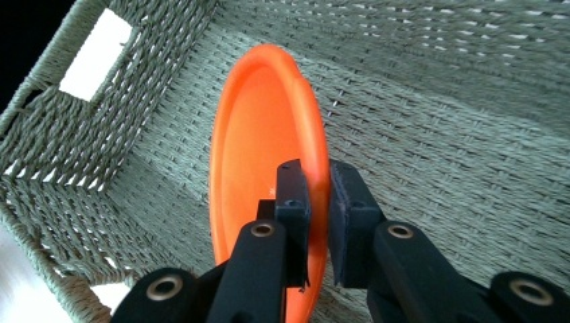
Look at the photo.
The camera depth at the point at (x=551, y=102) is 18.9 cm.
The camera depth at the point at (x=398, y=244) is 6.2 cm.
The camera depth at the point at (x=179, y=150) is 29.9 cm.
The camera depth at the point at (x=97, y=217) is 25.8 cm.
The camera depth at the point at (x=118, y=175) is 31.8 cm.
The camera depth at the point at (x=46, y=111) is 24.0 cm.
From where the picture was taken, the point at (x=73, y=232) is about 21.4 cm away.
